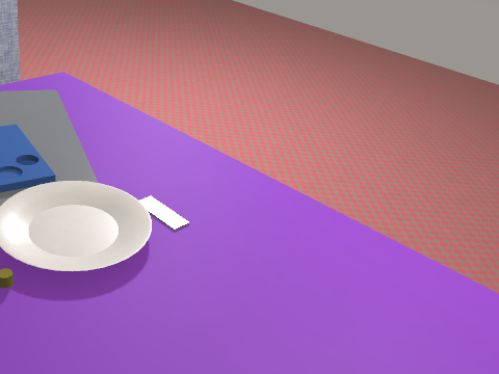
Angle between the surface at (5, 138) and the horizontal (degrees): 0 degrees
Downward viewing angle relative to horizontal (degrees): 30 degrees
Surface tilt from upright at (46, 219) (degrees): 90 degrees
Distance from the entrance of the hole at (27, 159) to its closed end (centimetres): 1.1 cm
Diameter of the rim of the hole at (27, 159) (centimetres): 3.8 cm
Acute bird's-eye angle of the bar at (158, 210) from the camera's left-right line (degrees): 40 degrees
